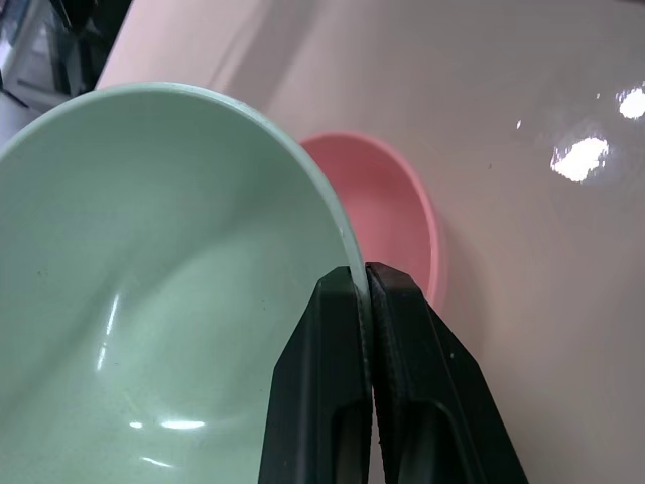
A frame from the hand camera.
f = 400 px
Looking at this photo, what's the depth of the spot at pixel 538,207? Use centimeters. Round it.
18 cm.
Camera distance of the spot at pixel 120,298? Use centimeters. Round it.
15 cm.
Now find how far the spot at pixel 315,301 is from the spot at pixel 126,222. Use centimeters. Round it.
10 cm.
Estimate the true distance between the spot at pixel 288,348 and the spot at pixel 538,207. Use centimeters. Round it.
16 cm.
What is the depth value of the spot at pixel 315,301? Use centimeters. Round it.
7 cm.
